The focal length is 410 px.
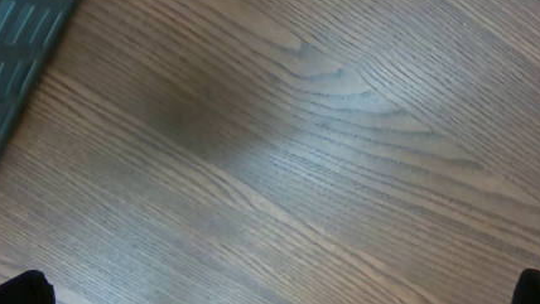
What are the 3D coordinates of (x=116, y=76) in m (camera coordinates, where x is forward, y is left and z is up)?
(0.324, 0.121, 0.060)

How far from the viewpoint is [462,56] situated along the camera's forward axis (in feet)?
1.090

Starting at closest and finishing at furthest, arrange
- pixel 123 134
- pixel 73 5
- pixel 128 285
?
pixel 73 5 < pixel 123 134 < pixel 128 285

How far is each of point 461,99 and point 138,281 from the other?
31.7 centimetres

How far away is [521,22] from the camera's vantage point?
12.95 inches

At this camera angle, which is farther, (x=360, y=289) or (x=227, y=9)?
(x=360, y=289)

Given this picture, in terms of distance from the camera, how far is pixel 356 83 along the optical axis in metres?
0.333

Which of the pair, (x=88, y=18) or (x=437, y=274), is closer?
(x=88, y=18)

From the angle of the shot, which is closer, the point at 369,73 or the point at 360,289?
the point at 369,73

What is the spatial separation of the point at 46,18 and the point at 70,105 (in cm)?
8.2

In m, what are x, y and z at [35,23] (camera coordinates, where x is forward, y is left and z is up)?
(0.252, 0.145, 0.080)

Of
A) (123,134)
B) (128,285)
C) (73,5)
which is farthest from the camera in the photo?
(128,285)

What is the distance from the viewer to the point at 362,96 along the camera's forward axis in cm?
33.5

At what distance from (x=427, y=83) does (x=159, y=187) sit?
9.33 inches

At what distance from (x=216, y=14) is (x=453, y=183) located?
0.243m

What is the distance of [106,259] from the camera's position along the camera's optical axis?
35.2 cm

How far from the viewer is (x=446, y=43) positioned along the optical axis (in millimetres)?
330

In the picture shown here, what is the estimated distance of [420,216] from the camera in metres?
0.356

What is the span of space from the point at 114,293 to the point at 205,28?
23.9 centimetres

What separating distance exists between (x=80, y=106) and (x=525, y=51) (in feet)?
1.199

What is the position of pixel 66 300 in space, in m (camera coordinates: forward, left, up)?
(0.358, 0.178, -0.131)

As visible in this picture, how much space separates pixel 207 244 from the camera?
35.3 cm

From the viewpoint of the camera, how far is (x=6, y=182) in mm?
336
